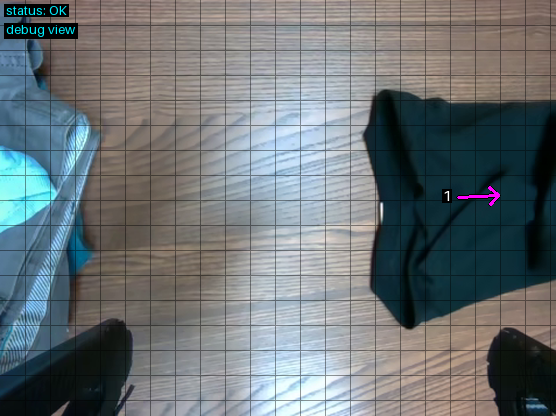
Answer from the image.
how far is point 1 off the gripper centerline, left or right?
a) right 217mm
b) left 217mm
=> a) right 217mm
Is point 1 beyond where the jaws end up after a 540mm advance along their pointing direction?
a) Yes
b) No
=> b) No
